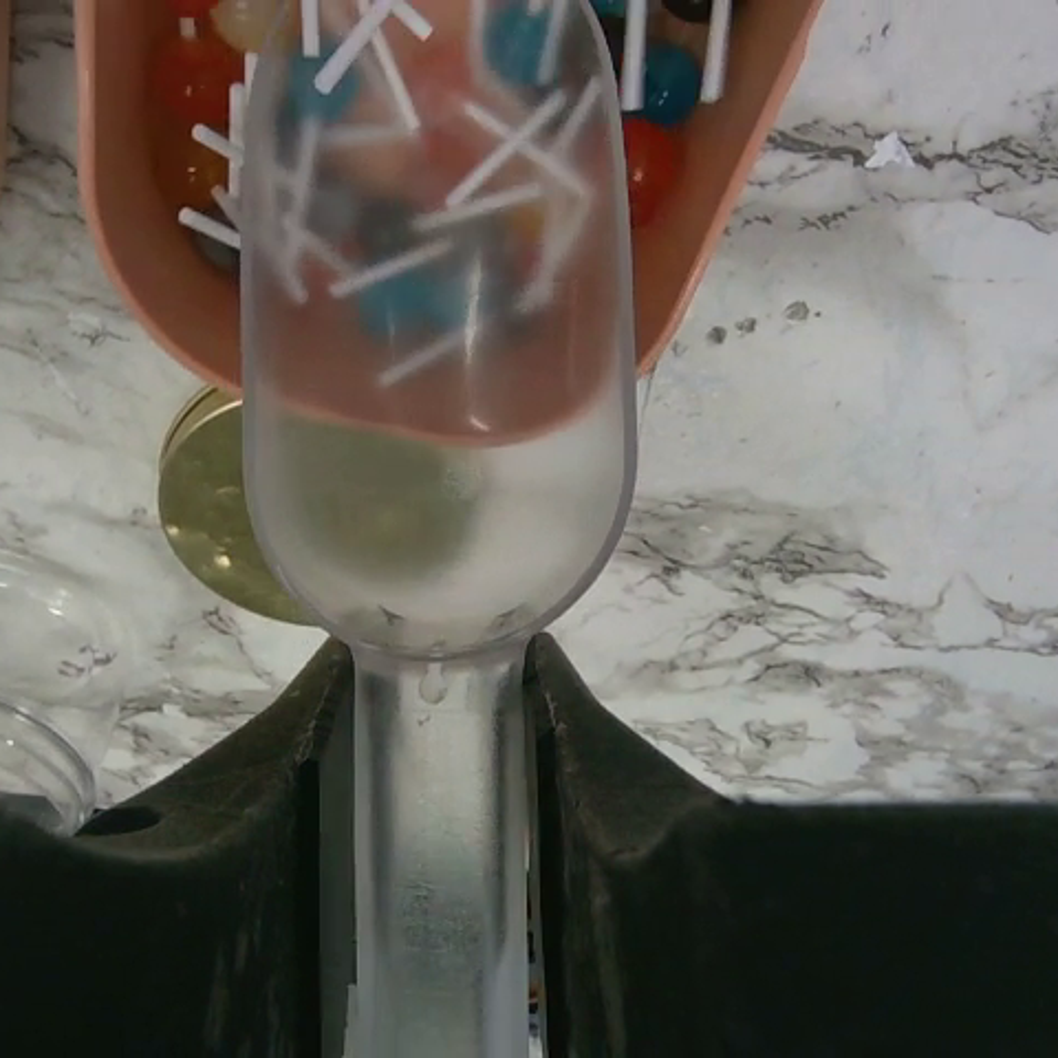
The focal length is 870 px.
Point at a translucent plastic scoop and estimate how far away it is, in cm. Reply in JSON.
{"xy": [430, 203], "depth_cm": 13.1}
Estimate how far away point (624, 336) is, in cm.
14.2
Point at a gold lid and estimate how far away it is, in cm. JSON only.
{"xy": [206, 523], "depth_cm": 22.5}
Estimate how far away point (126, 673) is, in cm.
28.2
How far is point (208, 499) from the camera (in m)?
0.22
